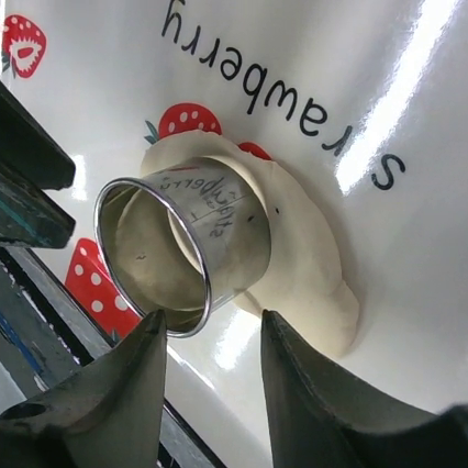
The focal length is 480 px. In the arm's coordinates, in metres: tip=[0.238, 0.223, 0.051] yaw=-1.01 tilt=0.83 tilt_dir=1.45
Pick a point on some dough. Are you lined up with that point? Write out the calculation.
Dough: pixel (300, 290)
Where the gripper would land if it went straight down: (280, 282)
Gap right in the picture ~ 0.009 m
Gap up in the picture ~ 0.000 m
Picture right, in the arm's axes = (cos(yaw), sin(yaw)) = (cos(-1.01), sin(-1.01)) = (0.532, -0.847)
Picture up, in the arm's axes = (-sin(yaw), cos(yaw)) = (0.847, 0.532)
Move = gap right * picture right + gap up * picture up = 0.009 * (0.532, -0.847) + 0.000 * (0.847, 0.532) = (0.005, -0.008) m
New position = tip + move = (0.238, 0.223) + (0.005, -0.008) = (0.243, 0.215) m
Distance to move = sqrt(0.005**2 + (-0.008)**2) = 0.009 m
Lined up (within 0.02 m)? 0.009 < 0.02, so yes
